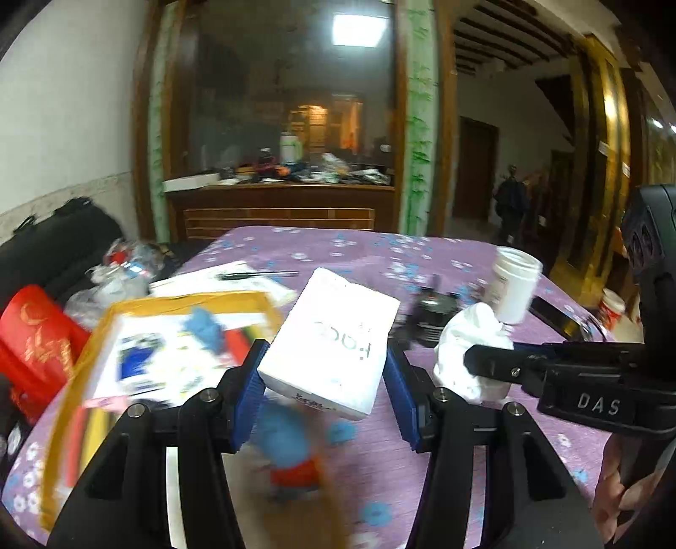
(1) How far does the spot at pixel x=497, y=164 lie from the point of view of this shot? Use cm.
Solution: 369.4 centimetres.
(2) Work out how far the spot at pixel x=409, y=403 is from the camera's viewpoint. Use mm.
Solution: 75 millimetres.
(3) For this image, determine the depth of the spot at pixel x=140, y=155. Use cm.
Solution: 112.8 centimetres.
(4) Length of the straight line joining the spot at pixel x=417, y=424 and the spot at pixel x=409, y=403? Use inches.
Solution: 0.3 inches.
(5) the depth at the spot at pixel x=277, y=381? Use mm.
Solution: 92 millimetres.
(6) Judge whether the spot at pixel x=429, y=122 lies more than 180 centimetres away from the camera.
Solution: No.
